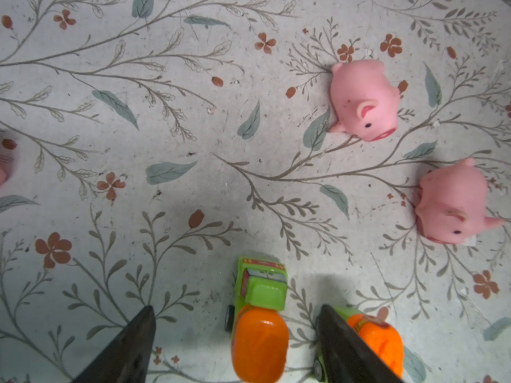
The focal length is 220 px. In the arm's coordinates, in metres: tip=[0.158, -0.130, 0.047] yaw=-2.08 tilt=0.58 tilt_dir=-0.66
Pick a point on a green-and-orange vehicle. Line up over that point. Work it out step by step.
Green-and-orange vehicle: pixel (256, 325)
Spot straight below the gripper: (228, 291)
Error right in the picture ≈ 0.010 m
Error up in the picture ≈ -0.004 m
Picture right, in the arm's axes = (cos(yaw), sin(yaw)) = (cos(-2.08), sin(-2.08)) = (-0.487, -0.873)
Picture up, in the arm's axes = (-sin(yaw), cos(yaw)) = (0.873, -0.487)
Move = error right × picture right + error up × picture up = 0.010 × (-0.487, -0.873) + (-0.004) × (0.873, -0.487) = (-0.008, -0.007) m
New position = tip + move = (0.158, -0.130) + (-0.008, -0.007) = (0.150, -0.137) m
Length of the move = √((-0.008)² + (-0.007)²) = 0.011 m
Lined up already (within 0.02 m)? 0.011 < 0.02, so yes
